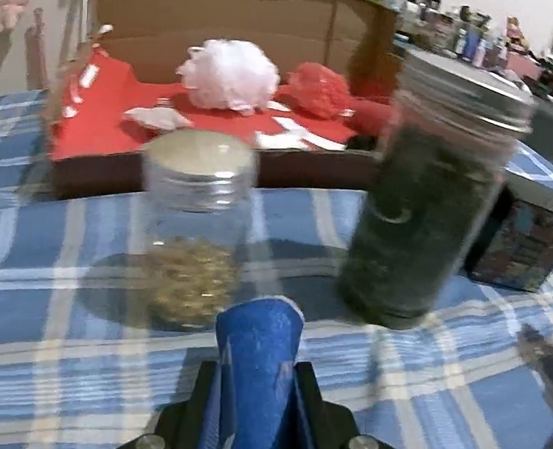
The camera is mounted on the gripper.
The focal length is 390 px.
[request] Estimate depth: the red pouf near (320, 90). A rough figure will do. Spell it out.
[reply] Three hundred eighty-three millimetres
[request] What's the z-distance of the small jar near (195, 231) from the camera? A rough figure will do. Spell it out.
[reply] One hundred thirty-three millimetres
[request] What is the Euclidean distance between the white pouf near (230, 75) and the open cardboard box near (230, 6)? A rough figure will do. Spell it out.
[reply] One hundred thirty-five millimetres
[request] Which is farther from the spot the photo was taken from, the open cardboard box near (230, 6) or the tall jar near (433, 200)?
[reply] The open cardboard box
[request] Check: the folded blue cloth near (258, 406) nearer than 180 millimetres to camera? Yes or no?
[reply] Yes
